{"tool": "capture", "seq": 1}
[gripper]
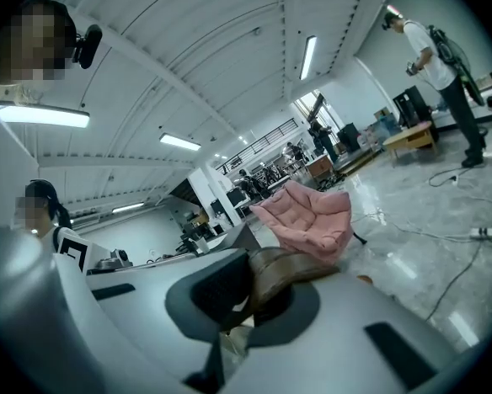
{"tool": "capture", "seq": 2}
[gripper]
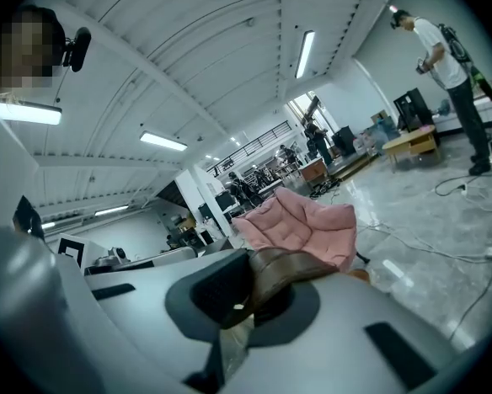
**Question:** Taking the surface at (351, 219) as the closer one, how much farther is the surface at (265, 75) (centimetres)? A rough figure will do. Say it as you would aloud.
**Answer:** one hundred twenty-eight centimetres

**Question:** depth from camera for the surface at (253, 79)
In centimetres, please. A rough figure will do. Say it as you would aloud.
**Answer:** one hundred ninety-four centimetres

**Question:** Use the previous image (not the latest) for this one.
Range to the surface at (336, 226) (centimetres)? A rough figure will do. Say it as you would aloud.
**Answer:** eighty-four centimetres

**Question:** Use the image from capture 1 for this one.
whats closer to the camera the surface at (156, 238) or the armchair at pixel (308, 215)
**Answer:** the armchair at pixel (308, 215)

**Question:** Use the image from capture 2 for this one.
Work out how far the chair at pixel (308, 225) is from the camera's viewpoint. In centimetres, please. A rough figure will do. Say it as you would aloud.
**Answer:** ninety-nine centimetres

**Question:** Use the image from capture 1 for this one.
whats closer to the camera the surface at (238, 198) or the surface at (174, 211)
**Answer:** the surface at (238, 198)

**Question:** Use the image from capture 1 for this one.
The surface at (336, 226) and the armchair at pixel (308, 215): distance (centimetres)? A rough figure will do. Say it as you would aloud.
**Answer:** thirty-five centimetres

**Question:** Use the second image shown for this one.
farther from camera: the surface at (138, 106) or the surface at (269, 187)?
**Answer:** the surface at (269, 187)

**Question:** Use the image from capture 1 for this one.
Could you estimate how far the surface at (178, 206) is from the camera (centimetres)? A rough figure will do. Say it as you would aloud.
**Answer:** four hundred eighty-three centimetres

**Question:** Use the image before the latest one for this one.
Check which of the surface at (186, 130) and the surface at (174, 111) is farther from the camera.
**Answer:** the surface at (186, 130)

